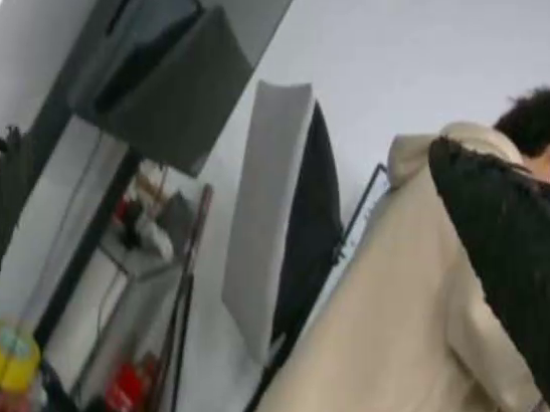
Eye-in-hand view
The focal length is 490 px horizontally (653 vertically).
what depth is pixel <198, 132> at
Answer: 122.9 cm
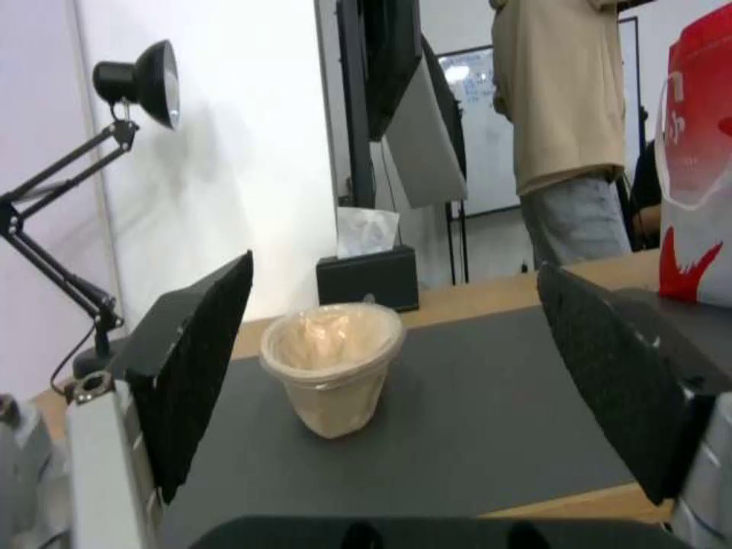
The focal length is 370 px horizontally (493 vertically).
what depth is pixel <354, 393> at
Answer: 33.3 cm
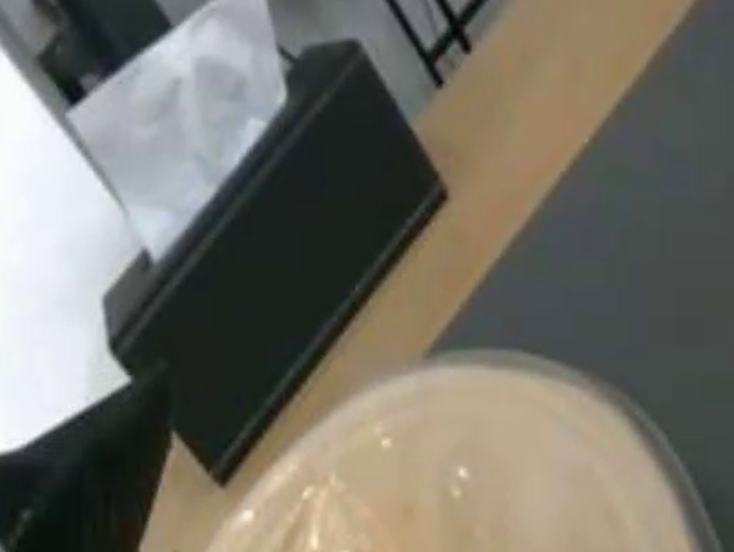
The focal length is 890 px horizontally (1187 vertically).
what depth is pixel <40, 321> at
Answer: 66.5 cm
